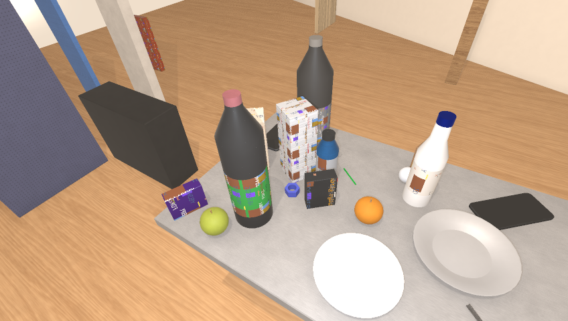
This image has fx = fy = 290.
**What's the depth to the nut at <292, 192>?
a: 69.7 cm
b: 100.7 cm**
a

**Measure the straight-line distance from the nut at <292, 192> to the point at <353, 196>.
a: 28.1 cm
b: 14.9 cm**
b

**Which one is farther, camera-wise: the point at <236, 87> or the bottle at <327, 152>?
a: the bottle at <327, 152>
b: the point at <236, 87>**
b

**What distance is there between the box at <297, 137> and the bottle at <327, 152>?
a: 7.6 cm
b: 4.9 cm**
a

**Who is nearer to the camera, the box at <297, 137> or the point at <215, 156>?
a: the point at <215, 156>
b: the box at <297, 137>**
b

